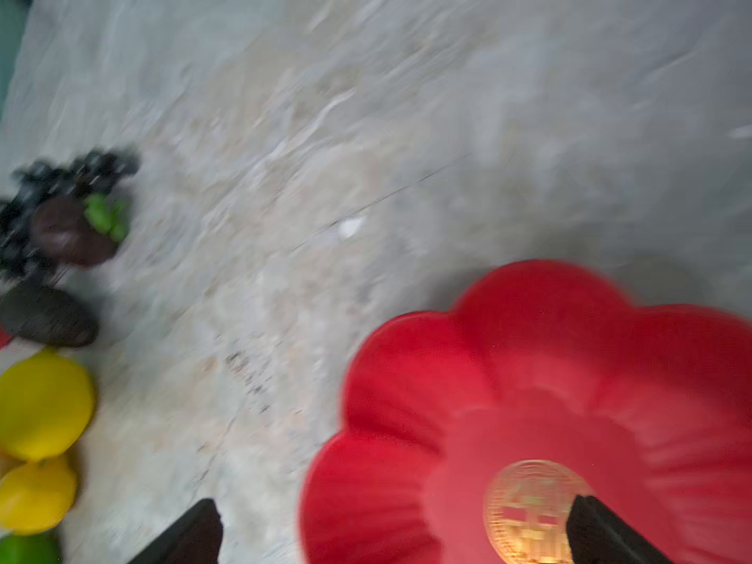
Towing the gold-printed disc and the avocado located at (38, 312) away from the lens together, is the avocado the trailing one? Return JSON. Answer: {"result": "no"}
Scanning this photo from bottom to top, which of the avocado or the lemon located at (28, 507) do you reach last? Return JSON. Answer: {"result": "the avocado"}
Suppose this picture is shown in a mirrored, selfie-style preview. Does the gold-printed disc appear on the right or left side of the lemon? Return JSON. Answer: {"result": "left"}
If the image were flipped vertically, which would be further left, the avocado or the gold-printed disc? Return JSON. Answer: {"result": "the avocado"}
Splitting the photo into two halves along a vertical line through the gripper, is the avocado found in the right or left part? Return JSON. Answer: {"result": "left"}
